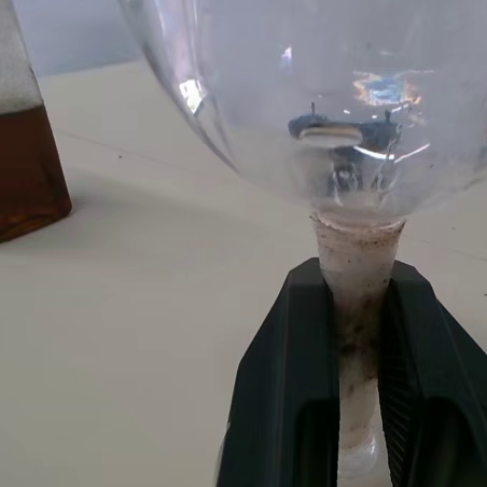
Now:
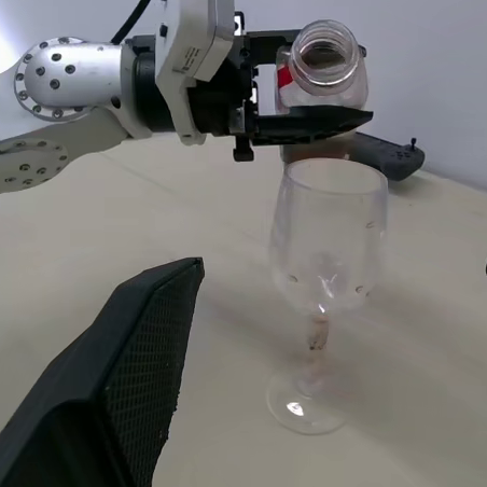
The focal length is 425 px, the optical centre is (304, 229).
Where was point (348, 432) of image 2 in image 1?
out of view
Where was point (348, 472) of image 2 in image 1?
out of view
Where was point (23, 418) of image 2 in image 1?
on the gripper
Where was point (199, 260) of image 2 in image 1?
on the gripper
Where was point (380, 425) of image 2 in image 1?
out of view
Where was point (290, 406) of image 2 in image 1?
out of view
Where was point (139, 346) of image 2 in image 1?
on the gripper
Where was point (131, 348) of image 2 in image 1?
on the gripper
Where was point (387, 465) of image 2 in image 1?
out of view
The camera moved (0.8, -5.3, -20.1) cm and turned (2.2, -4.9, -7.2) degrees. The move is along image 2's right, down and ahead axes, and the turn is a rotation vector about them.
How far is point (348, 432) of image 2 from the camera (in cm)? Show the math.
Same point in image 1: out of view, so can't triangulate
Depth: about 28.6 cm
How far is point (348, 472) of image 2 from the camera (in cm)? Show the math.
Same point in image 1: out of view, so can't triangulate
Depth: about 26.1 cm
